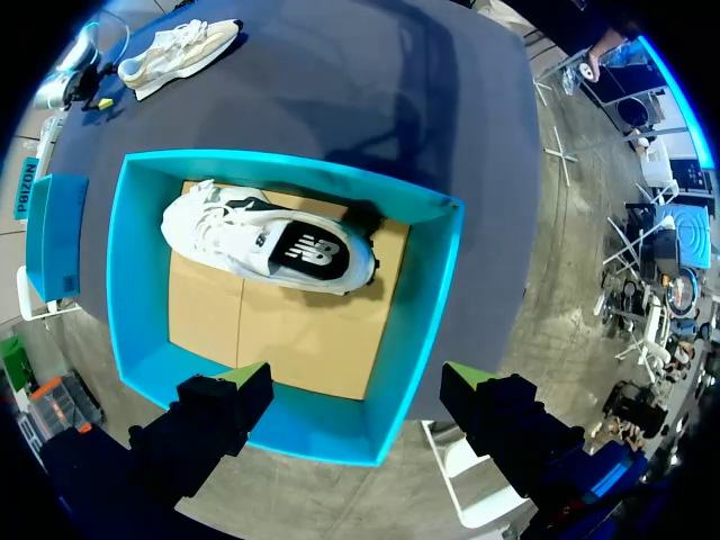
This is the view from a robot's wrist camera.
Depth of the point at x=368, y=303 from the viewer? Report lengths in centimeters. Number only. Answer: 32.7
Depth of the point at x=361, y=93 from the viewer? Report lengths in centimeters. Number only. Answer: 28.7
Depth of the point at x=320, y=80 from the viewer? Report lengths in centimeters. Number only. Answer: 27.8
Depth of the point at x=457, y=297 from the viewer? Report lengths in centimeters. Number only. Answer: 33.8
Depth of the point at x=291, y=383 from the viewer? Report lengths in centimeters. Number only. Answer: 33.4
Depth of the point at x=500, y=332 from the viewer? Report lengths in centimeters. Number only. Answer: 35.4
